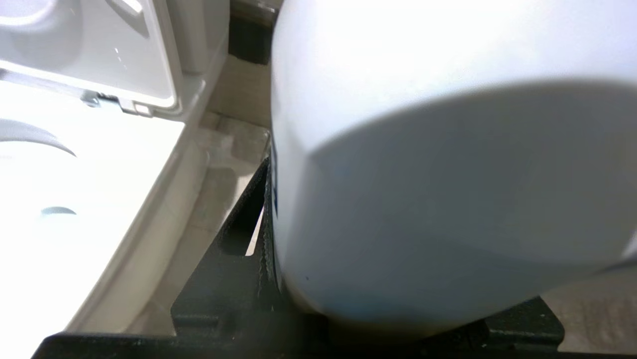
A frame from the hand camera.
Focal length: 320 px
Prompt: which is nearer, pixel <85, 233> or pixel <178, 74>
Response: pixel <178, 74>

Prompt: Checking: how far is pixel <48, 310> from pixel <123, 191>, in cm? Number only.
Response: 23.7

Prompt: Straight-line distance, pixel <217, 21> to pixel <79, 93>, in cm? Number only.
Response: 23.7

